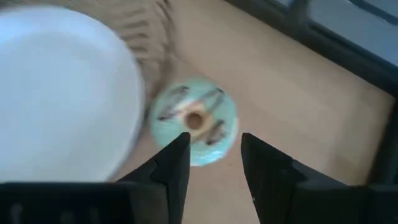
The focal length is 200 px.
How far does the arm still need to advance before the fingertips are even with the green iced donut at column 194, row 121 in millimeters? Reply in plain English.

Estimated 74 millimetres.

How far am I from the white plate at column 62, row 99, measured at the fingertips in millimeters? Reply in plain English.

The gap is 169 millimetres.

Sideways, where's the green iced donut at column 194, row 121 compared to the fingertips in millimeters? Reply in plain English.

15 millimetres to the left, approximately.

